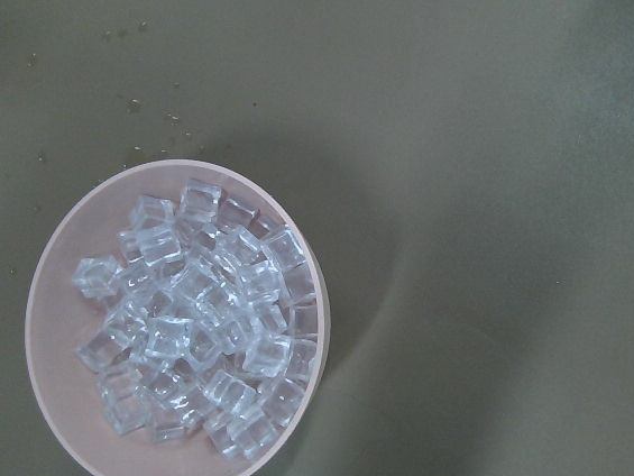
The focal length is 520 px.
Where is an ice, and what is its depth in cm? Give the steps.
Position in the image: (93, 277)
Edges: (72, 280), (114, 275)
Span in the image = √((114 - 72)² + (280 - 275)²) = 42 px
True span ≈ 2.7 cm
Distance from the camera = focal length · true span / span in the image = 520 · 2.7 / 42 = 33.4 cm
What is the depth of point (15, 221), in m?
0.46
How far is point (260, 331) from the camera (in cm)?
33.1
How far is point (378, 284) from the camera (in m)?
0.37
